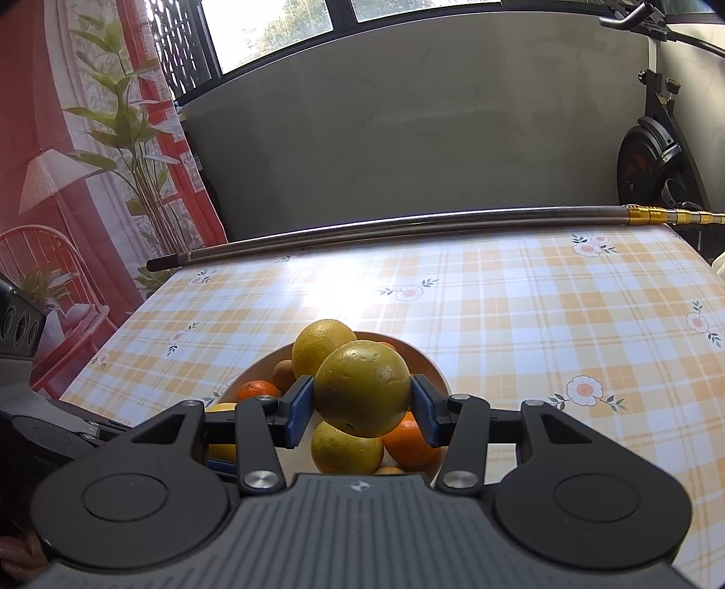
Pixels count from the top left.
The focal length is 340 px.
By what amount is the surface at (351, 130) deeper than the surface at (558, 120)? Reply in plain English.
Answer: Relative to the camera, the surface at (351, 130) is deeper than the surface at (558, 120) by 28.9 cm.
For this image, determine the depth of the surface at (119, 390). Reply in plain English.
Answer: The depth of the surface at (119, 390) is 35.4 cm.
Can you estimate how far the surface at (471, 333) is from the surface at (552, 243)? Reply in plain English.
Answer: The straight-line distance between the surface at (552, 243) and the surface at (471, 333) is 19.9 cm.
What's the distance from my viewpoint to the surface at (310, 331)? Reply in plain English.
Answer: The distance between the lens and the surface at (310, 331) is 26.8 cm.
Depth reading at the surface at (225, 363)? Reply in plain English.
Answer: In camera coordinates, the surface at (225, 363) has a depth of 35.4 cm.
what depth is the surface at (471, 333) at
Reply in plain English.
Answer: The camera is separated from the surface at (471, 333) by 29.9 cm.
